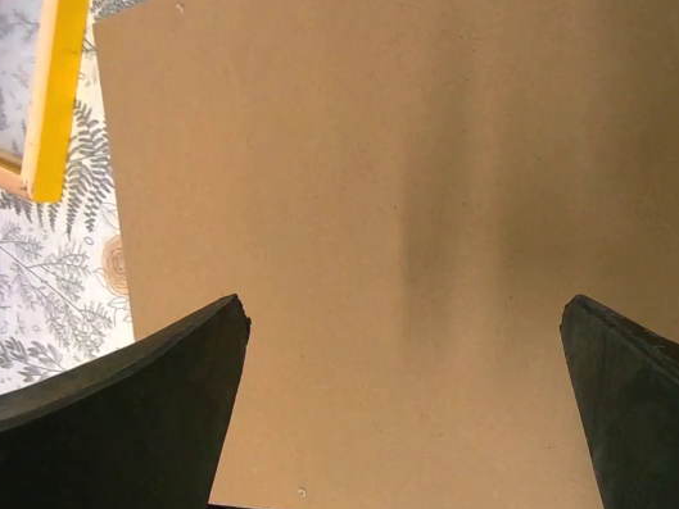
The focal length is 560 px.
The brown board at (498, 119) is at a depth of 237 mm.
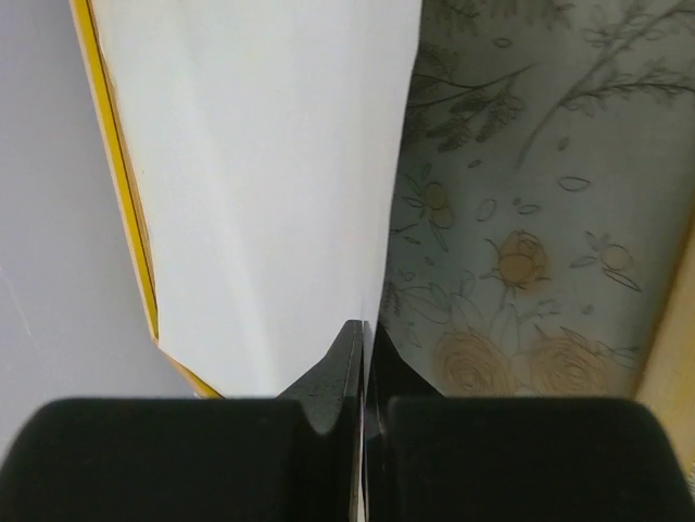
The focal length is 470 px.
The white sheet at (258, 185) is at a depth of 258 mm.
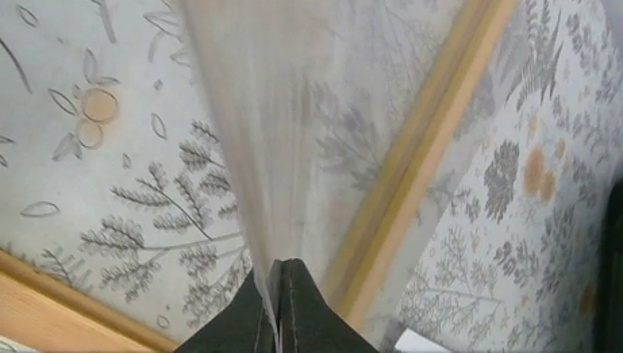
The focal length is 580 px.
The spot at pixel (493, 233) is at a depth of 442 mm.
